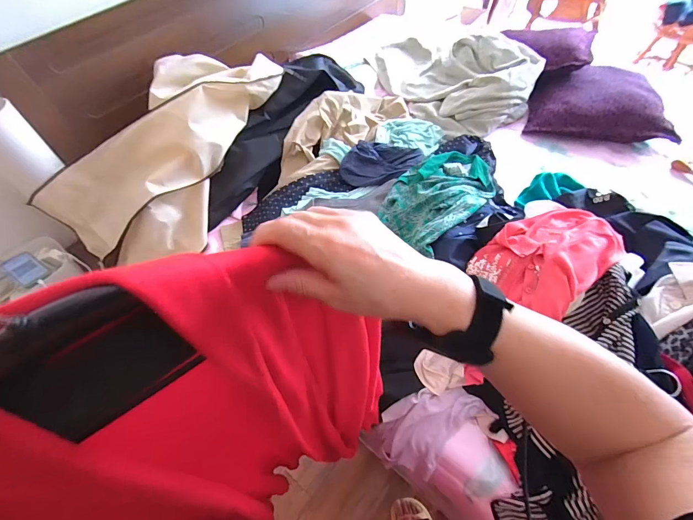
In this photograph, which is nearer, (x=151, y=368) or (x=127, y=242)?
(x=151, y=368)

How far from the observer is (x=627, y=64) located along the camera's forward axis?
2024 millimetres

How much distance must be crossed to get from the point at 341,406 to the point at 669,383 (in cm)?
54.9

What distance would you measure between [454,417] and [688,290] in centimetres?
51.6

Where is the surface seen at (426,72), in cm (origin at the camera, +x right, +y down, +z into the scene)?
(34.0, -80.0, 146.6)

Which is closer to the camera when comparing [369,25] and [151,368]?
[151,368]

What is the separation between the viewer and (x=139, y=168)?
1.06 m

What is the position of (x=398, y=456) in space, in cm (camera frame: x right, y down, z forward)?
(11.2, 42.2, 73.6)

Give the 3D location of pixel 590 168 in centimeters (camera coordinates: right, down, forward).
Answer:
(75.3, -28.2, 106.2)

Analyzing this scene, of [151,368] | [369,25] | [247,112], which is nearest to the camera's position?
[151,368]

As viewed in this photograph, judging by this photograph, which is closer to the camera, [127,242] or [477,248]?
[477,248]

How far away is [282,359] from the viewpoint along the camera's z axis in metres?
0.33

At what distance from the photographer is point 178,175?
1.03 m

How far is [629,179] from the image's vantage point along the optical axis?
1022mm

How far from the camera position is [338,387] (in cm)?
49.6

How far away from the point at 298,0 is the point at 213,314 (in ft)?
5.38

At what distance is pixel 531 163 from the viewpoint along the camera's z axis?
3.672 feet

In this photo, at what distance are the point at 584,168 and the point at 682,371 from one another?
70.4 centimetres

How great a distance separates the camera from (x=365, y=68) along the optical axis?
1437 millimetres

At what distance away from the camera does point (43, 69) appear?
93.8cm

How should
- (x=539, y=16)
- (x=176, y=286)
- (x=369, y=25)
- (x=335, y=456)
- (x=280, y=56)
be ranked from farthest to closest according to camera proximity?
(x=539, y=16) > (x=369, y=25) > (x=280, y=56) > (x=335, y=456) > (x=176, y=286)

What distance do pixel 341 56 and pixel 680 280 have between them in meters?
1.38

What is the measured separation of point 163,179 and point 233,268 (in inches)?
37.34
